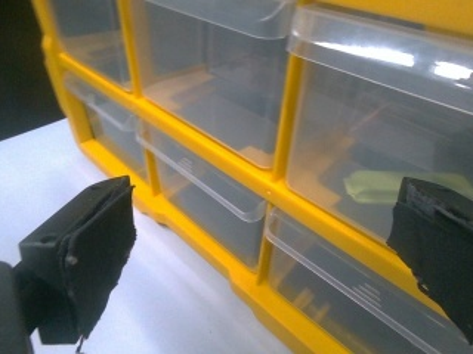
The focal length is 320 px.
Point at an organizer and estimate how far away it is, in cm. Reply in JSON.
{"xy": [210, 42], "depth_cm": 15.3}
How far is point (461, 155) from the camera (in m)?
0.094
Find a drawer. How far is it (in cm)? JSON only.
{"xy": [226, 201], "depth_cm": 18.2}
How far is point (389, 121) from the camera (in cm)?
10.7
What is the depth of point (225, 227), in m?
0.226
